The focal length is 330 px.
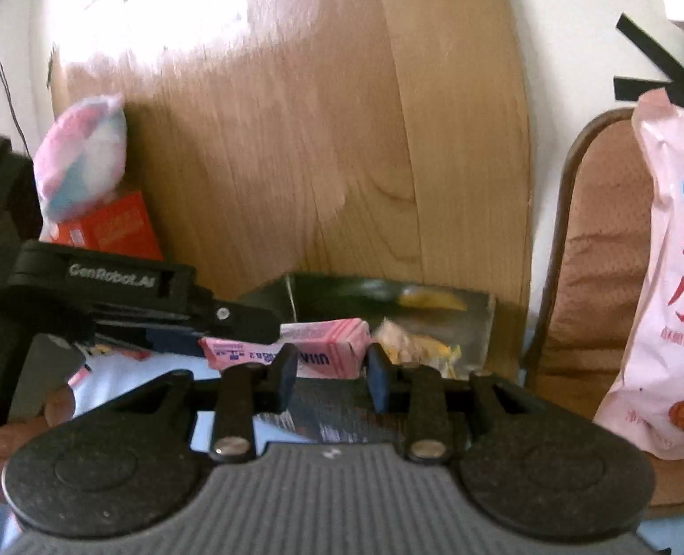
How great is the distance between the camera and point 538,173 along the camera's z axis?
20.4cm

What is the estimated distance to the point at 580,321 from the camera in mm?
225

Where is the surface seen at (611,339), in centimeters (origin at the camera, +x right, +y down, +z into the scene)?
(23.2, 5.4, 21.2)

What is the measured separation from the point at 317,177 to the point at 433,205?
0.334ft

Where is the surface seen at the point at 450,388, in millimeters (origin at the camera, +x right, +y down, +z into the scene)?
(31, 31, 86)

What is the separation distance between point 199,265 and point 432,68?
0.348 m

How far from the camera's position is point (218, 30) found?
23.9 cm

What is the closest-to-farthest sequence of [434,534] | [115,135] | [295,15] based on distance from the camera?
[434,534] < [295,15] < [115,135]

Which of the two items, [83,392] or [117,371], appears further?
[117,371]

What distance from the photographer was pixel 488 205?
0.229m

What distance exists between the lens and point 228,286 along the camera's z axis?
0.394 meters

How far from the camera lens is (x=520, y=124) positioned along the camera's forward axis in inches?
7.31

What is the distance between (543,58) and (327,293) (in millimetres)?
283

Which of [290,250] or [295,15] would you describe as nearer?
[295,15]

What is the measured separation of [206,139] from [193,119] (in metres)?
0.030

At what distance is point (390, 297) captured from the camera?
297 millimetres

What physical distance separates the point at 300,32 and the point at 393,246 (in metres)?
0.201

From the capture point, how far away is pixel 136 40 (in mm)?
283

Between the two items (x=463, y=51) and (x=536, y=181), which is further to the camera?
(x=536, y=181)

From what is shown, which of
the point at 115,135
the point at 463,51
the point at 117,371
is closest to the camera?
the point at 463,51

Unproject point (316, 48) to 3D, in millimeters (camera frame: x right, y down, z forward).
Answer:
(-19, -181, 216)

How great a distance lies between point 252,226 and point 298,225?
5.8 centimetres

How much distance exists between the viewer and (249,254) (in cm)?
35.6
